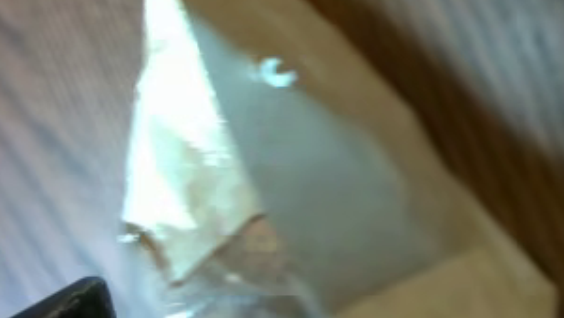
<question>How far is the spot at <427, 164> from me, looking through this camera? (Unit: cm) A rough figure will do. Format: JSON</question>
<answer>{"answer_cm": 13}</answer>
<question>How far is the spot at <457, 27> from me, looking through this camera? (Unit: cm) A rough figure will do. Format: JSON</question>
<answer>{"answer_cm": 14}</answer>
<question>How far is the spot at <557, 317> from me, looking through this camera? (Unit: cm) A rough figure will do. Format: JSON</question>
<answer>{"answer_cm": 14}</answer>
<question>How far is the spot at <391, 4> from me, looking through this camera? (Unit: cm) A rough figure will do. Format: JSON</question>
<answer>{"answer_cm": 14}</answer>
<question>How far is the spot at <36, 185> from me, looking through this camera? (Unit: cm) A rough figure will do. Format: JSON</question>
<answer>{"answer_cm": 22}</answer>
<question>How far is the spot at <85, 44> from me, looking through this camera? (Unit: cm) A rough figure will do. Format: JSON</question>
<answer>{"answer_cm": 20}</answer>
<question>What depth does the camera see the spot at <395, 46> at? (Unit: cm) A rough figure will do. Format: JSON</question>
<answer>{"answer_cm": 15}</answer>
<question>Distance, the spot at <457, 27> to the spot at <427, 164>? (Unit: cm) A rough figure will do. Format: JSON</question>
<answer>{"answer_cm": 3}</answer>
